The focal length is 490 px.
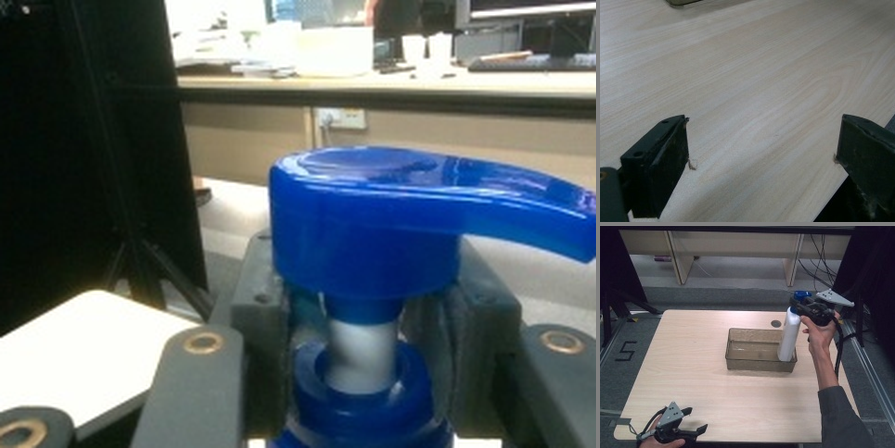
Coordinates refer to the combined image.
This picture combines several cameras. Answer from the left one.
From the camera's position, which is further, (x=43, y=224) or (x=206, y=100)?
(x=43, y=224)

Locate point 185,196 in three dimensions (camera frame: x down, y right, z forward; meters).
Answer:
(-0.078, -0.325, 1.427)

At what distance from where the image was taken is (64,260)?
1.48 meters

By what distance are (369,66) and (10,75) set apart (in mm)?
1065

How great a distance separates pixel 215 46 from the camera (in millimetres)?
2161

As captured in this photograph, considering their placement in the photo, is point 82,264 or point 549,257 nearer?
point 82,264

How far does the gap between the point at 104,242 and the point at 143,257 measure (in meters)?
0.13

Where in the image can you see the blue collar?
(360, 433)

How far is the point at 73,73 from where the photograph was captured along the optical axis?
4.504 ft

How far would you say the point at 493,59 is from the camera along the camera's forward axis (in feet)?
5.29

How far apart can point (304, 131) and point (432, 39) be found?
554 mm

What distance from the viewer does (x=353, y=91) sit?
42.81 inches

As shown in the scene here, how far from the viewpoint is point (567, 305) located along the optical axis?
157.8cm

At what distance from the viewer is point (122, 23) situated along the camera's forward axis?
129.3 centimetres

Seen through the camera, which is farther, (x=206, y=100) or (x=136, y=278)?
(x=136, y=278)

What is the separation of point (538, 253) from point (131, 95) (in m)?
1.58

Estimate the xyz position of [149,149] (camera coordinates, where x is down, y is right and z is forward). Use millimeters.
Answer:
(-215, -428, 1423)

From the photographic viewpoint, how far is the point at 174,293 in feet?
5.66
